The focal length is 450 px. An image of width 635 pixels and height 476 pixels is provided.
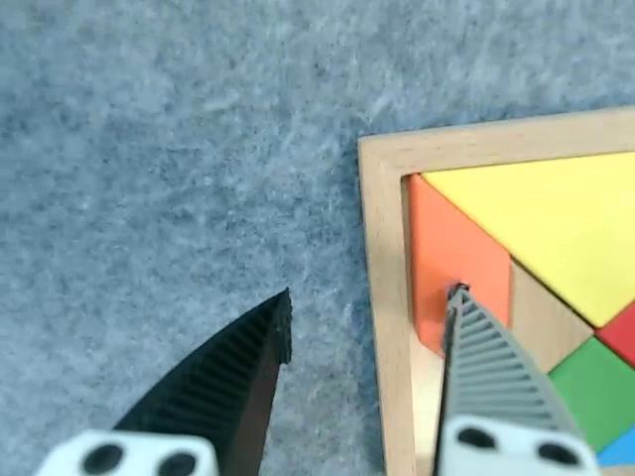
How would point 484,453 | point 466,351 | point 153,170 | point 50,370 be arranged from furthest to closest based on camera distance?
point 50,370 > point 153,170 > point 466,351 > point 484,453

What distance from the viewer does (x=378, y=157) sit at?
111 millimetres

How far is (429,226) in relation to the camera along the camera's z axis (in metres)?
0.116

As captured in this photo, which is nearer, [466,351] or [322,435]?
[466,351]

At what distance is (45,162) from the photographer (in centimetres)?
12.0

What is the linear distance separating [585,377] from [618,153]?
64 mm

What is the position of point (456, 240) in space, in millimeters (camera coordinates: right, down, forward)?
(36, 1, 117)

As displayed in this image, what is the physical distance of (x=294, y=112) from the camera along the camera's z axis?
11.5cm

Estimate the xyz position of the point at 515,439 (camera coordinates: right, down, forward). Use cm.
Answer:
(3.2, 3.3, 7.4)

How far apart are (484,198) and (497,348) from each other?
38 mm

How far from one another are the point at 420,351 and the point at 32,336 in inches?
4.65

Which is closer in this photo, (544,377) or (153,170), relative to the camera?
(544,377)

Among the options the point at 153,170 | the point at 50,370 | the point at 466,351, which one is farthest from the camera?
the point at 50,370

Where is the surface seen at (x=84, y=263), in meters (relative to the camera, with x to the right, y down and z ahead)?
(-0.067, 0.007, 0.129)

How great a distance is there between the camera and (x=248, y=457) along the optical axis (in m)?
0.090

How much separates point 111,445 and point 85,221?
0.234ft

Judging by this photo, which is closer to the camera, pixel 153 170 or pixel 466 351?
pixel 466 351

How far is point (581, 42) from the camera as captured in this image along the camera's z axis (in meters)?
0.109

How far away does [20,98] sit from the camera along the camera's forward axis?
114 mm

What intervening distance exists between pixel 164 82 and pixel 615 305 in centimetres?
13.3

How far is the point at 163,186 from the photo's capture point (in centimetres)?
12.2

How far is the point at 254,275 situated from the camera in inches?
5.12

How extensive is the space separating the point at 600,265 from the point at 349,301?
6.8 centimetres
